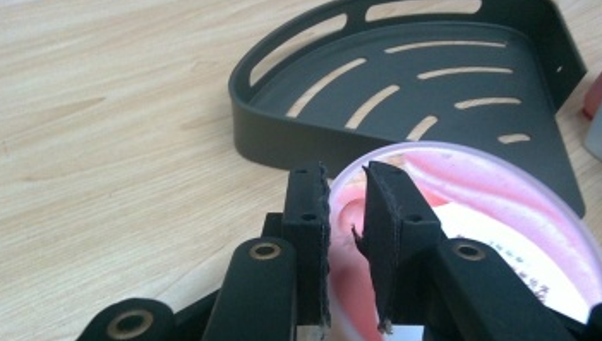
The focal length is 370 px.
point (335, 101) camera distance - 0.27 m.
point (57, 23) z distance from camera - 0.32 m.
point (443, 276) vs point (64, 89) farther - Point (64, 89).
